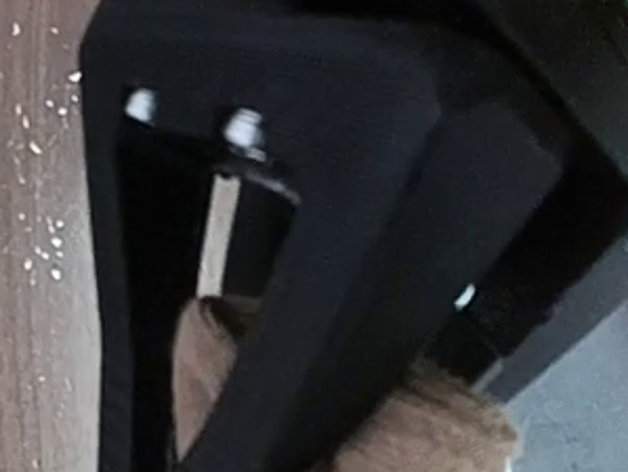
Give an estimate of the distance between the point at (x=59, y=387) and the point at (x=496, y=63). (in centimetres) 26.6 centimetres.
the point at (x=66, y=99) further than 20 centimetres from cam Yes.
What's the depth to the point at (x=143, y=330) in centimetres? 9.0 centimetres.
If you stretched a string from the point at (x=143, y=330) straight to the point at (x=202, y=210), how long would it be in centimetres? 1.8 centimetres.
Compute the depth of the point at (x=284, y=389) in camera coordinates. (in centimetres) 6.6 centimetres.
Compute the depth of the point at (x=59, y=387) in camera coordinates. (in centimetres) 27.8 centimetres.
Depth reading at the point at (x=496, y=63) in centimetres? 5.4 centimetres.
